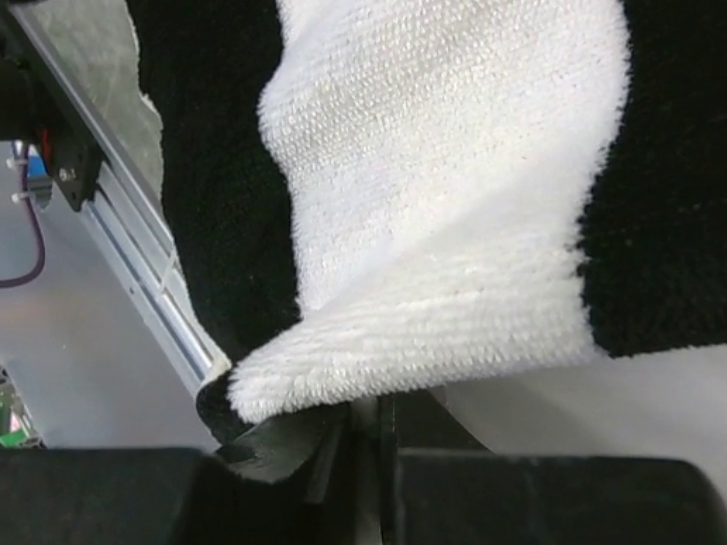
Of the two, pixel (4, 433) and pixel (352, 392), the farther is pixel (4, 433).
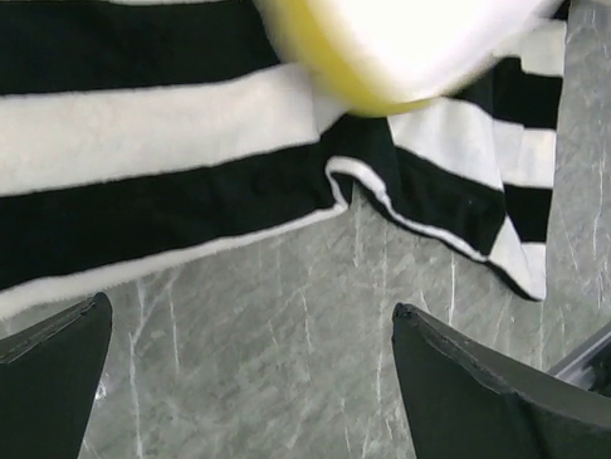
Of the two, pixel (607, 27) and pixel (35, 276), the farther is pixel (607, 27).
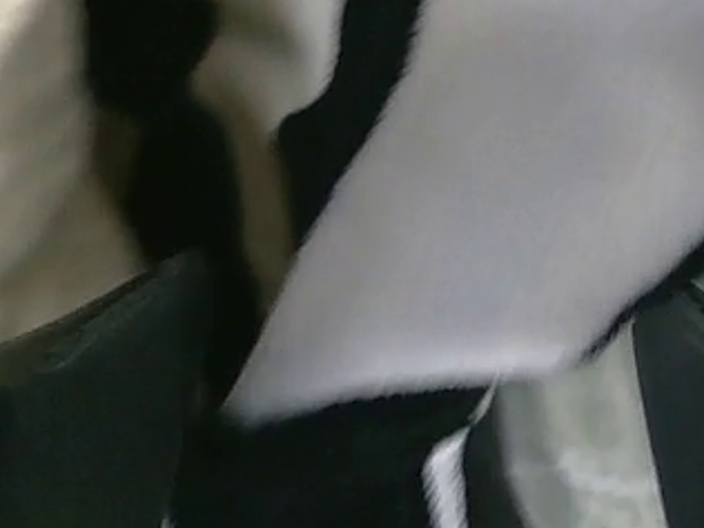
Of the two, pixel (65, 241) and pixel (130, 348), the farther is pixel (65, 241).
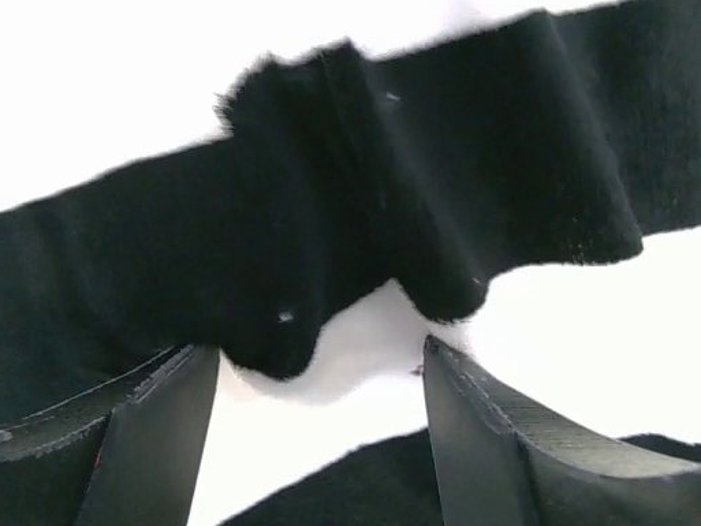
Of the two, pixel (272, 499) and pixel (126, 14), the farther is pixel (272, 499).
